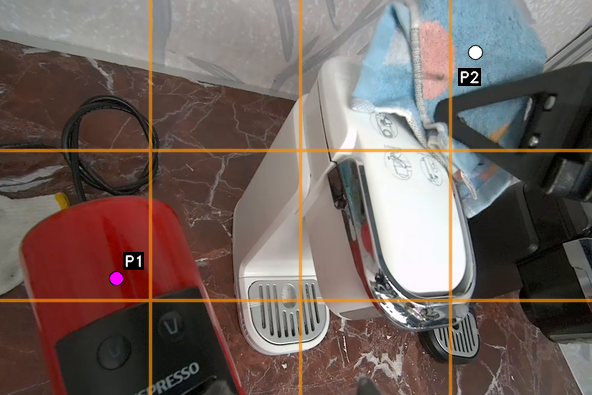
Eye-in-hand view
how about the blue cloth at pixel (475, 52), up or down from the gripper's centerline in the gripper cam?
For the jaws to point directly at the blue cloth at pixel (475, 52), the camera frame direction is up.

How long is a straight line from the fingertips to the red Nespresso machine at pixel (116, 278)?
The Euclidean distance from the gripper fingertips to the red Nespresso machine at pixel (116, 278) is 9.4 cm.

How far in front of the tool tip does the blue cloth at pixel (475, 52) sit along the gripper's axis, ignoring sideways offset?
The gripper's remaining advance to be level with the blue cloth at pixel (475, 52) is 16.0 cm.

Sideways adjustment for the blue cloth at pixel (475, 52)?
To be in line with the blue cloth at pixel (475, 52), the fingertips should slide 12.2 cm to the right.

